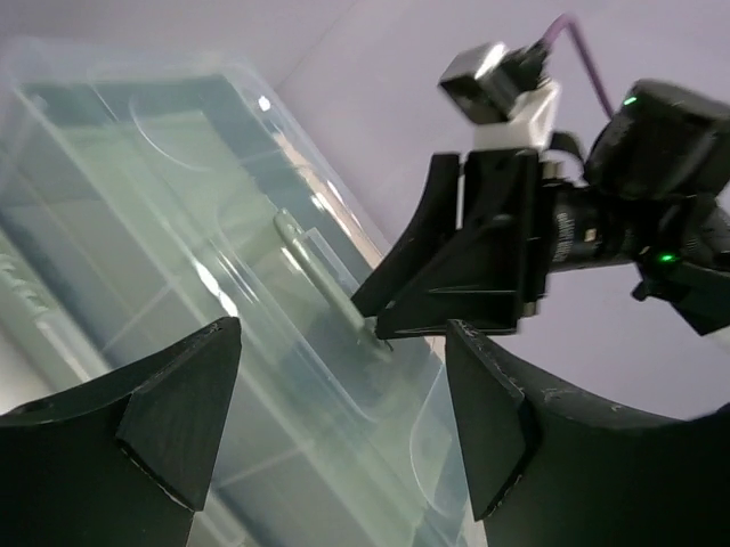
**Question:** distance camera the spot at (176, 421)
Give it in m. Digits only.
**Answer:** 0.100

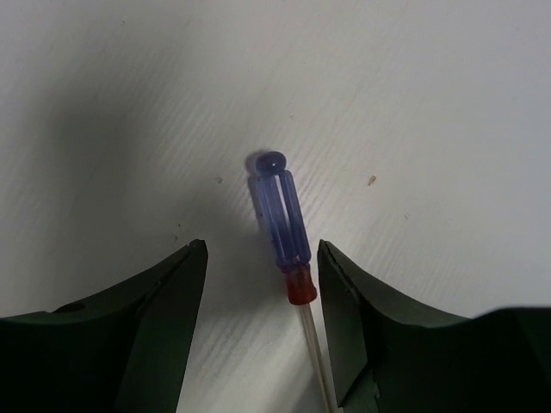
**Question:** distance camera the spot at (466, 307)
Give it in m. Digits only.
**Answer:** 0.201

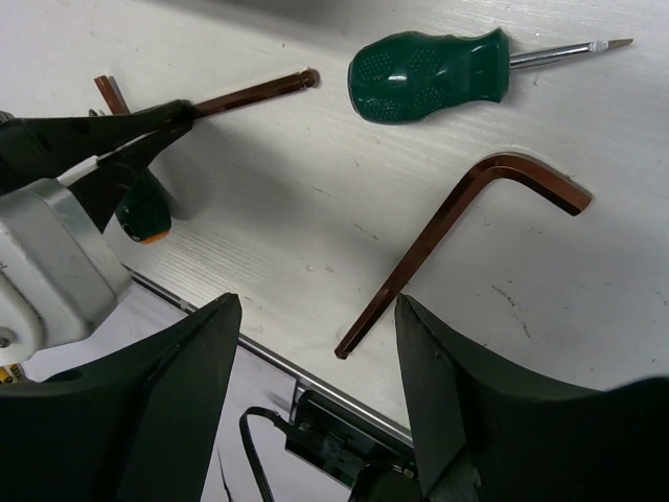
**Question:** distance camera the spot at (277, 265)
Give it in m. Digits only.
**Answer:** 0.279

